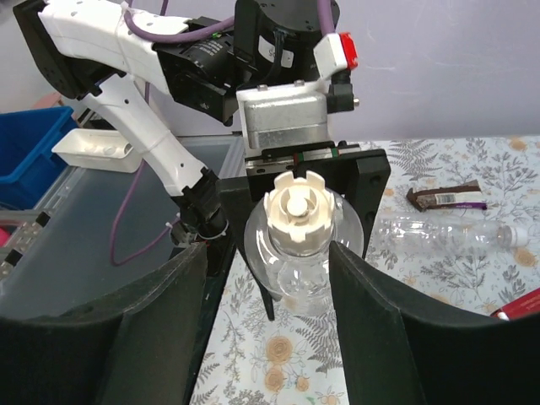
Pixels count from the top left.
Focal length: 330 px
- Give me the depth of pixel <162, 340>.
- approximately 88 mm
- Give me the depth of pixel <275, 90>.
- approximately 170 mm
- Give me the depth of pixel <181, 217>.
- approximately 582 mm
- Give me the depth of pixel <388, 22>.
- approximately 587 mm
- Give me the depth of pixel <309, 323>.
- approximately 503 mm
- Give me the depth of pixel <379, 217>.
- approximately 598 mm
